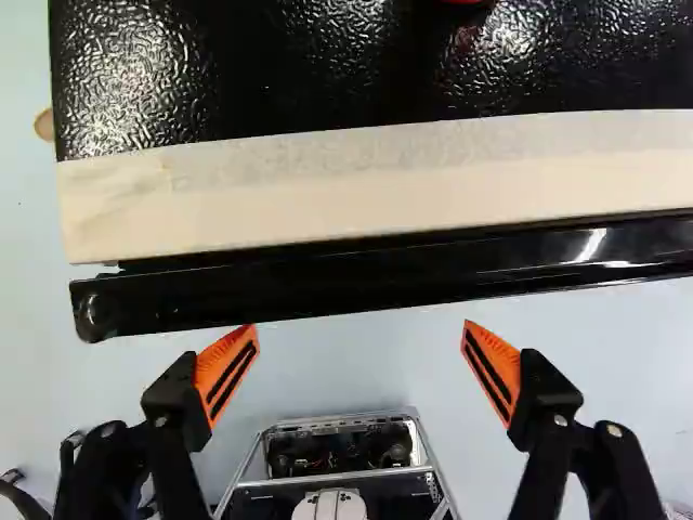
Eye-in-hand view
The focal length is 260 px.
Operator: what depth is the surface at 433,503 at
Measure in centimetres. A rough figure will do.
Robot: Approx. 61 centimetres
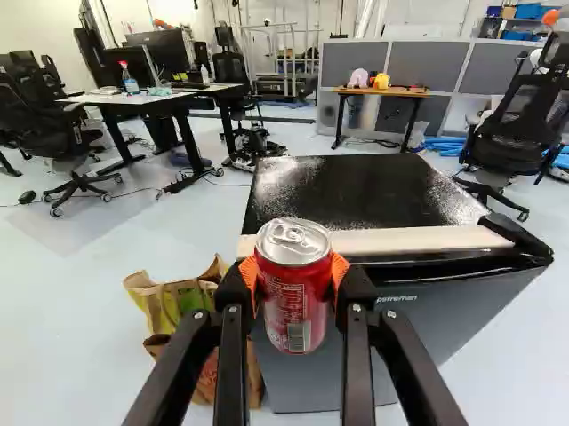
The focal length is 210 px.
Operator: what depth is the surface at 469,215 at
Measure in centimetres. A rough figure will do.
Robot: Approx. 39 centimetres
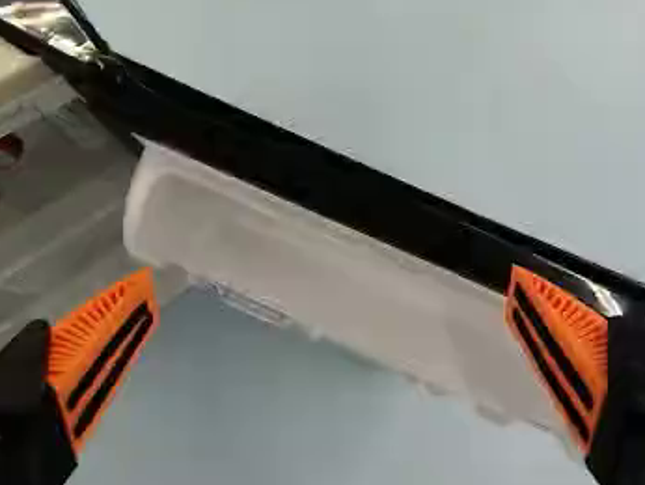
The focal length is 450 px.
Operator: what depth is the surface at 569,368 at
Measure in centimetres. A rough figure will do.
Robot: Approx. 14 centimetres
